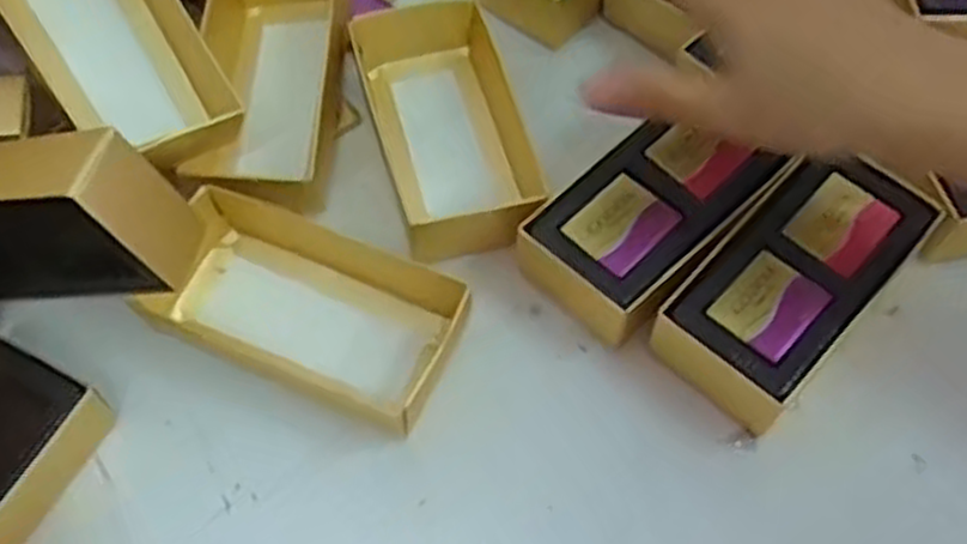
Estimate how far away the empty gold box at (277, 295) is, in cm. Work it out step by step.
Edge pixels: (127, 299), (414, 425)
True size ≈ 12.1 cm
Size in pixels = √((414 − 127)² + (425 − 299)²) = 313 px
Focal length ≈ 920 px
Depth = focal length × true size ÷ size in pixels = 920 × 12.1 ÷ 313 = 35.6 cm
